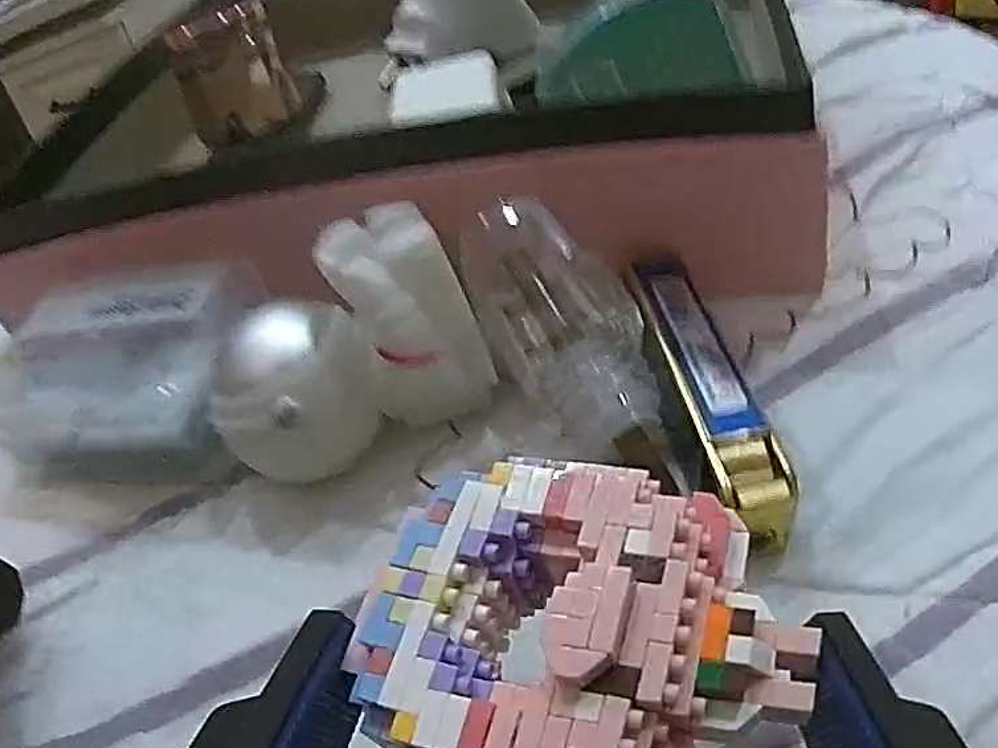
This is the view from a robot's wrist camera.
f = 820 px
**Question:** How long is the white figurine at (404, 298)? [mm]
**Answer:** About 52 mm, I think.

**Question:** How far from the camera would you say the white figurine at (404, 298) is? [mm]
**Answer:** It's roughly 168 mm from the lens.

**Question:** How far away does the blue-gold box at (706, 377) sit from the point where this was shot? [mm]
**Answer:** Close to 171 mm.

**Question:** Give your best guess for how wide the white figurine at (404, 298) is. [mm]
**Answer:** I'd estimate 23 mm.

